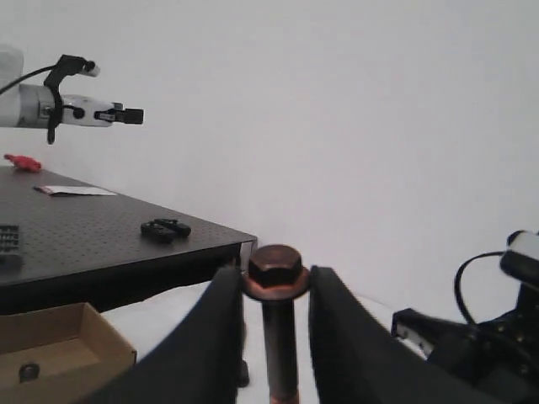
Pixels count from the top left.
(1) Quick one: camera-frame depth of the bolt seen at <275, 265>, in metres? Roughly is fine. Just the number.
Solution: 0.11
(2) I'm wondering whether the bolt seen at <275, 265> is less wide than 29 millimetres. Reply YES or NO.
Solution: YES
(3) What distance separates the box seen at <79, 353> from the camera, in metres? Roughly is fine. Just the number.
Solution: 0.53
